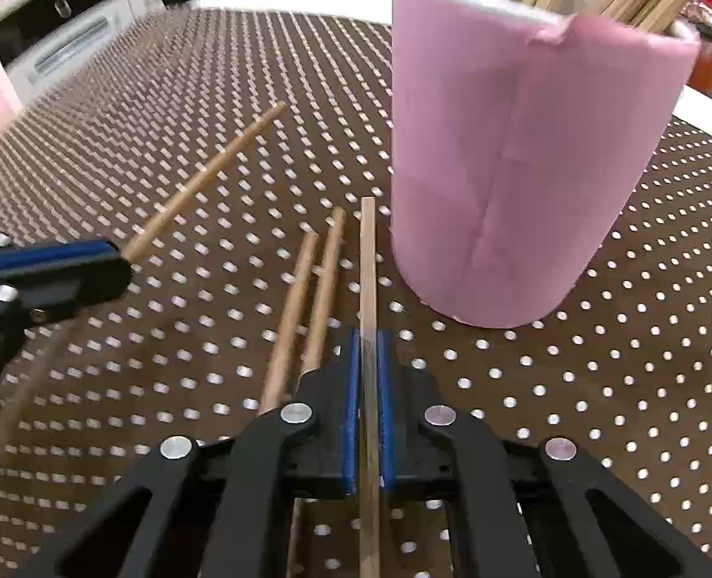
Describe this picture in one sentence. A black gripper with blue pads holds a thin wooden stick above a brown cloth with white dots, with more sticks lying nearby and a pink container of sticks on the right.
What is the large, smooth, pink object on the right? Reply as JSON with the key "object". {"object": "cup"}
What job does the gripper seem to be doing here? Picking up wooden sticks
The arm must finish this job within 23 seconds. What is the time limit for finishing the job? 23 seconds
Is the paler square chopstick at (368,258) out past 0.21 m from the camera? no
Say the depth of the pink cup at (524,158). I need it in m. ~0.071 m
